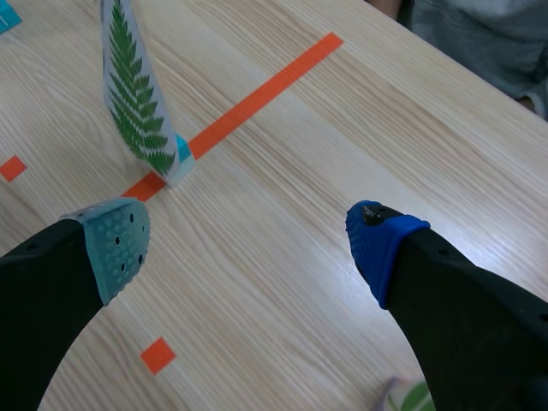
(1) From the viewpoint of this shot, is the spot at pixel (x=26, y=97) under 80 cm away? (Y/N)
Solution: Y
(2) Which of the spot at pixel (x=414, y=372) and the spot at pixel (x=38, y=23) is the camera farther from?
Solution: The spot at pixel (x=38, y=23), by depth.
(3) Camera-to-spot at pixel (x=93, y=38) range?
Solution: Its depth is about 35.8 cm.
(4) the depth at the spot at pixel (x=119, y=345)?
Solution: Somewhere near 25.0 cm.
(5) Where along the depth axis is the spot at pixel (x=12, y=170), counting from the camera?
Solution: Maybe 30.1 cm.
